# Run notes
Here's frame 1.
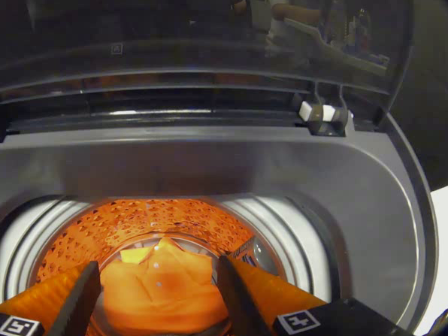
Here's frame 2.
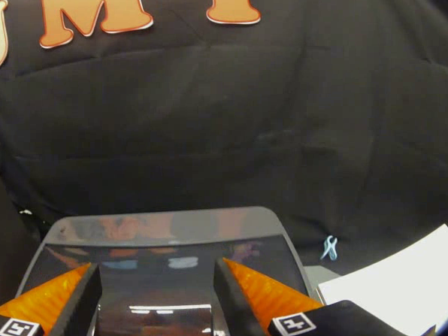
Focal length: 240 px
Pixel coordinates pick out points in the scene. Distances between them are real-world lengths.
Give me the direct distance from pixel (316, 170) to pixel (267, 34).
23.5 inches
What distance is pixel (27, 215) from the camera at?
38.3 inches
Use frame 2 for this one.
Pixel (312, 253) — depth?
45.8 inches
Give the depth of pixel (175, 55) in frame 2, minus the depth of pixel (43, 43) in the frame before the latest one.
21.6 inches
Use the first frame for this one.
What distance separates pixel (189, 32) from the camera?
5.0 inches
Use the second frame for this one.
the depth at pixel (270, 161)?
35.3 inches
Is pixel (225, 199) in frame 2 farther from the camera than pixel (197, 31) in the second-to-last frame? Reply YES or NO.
YES
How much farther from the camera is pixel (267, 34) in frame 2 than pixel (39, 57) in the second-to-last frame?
21.8 inches
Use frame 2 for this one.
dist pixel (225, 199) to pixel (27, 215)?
41.7 inches
